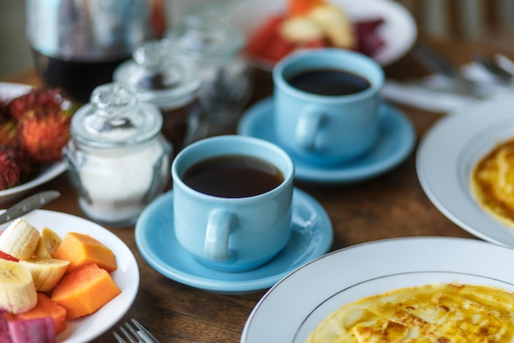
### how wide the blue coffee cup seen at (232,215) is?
3.3 inches.

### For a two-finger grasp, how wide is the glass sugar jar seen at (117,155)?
3.1 inches.

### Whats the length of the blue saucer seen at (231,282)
5.5 inches.

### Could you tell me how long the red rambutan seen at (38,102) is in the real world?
1.9 inches.

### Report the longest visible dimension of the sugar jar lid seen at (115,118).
2.6 inches.

